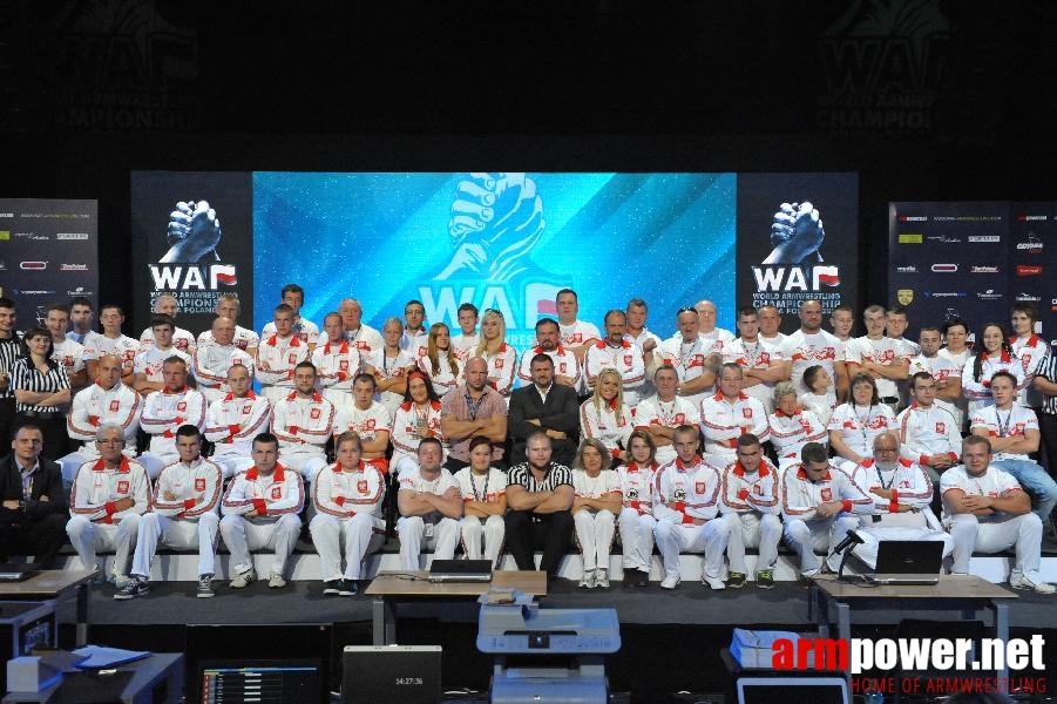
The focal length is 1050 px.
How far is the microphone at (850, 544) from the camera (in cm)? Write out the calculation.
Edge pixels: (831, 553), (860, 535)
Physical size across the view ≈ 21.3 cm
Size in pixels = sqrt((860 - 831)^2 + (553 - 535)^2) = 34 px
Depth = focal length * physical size / size in pixels = 1050 * 21.3 / 34 = 657.8 cm
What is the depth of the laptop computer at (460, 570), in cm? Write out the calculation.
Edge pixels: (428, 570), (493, 570)
Physical size across the view ≈ 38.0 cm
Size in pixels = 493 - 428 = 65 px
Depth = focal length * physical size / size in pixels = 1050 * 38.0 / 65 = 613.8 cm
